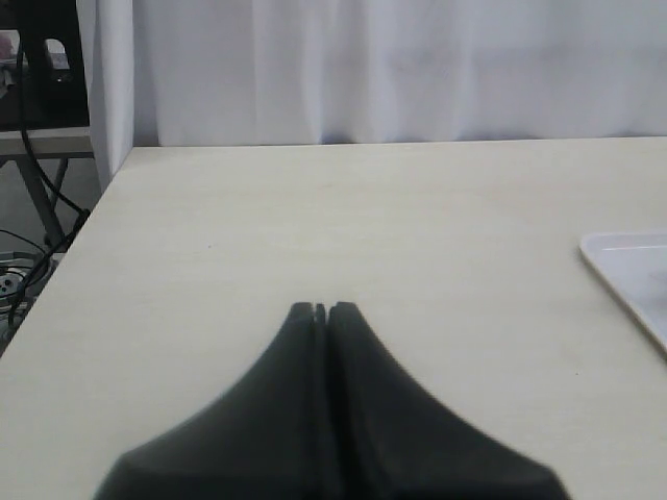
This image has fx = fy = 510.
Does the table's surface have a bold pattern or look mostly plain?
It looks mostly plain, in a pale cream colour.
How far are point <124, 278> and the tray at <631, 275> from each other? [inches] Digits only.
17.7
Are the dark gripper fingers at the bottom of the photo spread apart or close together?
Close together
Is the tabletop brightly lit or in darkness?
The tabletop is brightly and fairly evenly lit.
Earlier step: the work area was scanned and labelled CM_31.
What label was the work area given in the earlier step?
CM_31
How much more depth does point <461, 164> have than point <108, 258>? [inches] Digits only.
6.6
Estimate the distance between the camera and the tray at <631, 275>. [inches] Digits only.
18.2
